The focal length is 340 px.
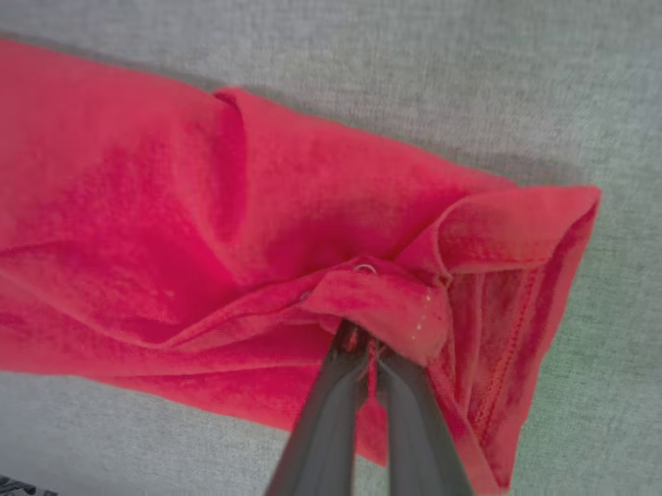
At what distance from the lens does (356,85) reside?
0.333ft

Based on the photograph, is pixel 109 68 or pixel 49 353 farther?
pixel 49 353

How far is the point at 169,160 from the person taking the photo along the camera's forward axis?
10.1 cm

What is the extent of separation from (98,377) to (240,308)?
7.1 cm

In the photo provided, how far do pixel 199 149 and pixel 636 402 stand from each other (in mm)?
159

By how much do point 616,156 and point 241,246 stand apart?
11.3 cm

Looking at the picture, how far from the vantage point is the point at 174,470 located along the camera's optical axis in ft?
0.50

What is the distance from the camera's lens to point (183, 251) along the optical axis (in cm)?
11.0

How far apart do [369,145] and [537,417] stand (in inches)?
4.19

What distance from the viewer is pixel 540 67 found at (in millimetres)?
92

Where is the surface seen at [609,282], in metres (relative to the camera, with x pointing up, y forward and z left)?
(-0.011, 0.096, -0.086)

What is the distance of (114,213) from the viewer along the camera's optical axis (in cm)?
11.1

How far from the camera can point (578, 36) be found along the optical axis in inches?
3.49

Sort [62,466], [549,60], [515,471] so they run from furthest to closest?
1. [62,466]
2. [515,471]
3. [549,60]

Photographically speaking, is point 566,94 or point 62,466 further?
point 62,466

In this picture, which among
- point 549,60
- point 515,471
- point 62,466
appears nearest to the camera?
point 549,60

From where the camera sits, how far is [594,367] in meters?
0.10

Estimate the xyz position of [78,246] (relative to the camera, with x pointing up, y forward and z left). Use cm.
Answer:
(0.0, 11.6, 8.1)

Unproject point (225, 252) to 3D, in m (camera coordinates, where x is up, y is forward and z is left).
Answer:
(-0.001, 0.102, 0.030)

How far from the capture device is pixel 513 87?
0.307 feet

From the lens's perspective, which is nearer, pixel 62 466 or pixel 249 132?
pixel 249 132

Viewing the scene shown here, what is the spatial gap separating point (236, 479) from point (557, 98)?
0.18 meters

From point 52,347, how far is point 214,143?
0.322 ft
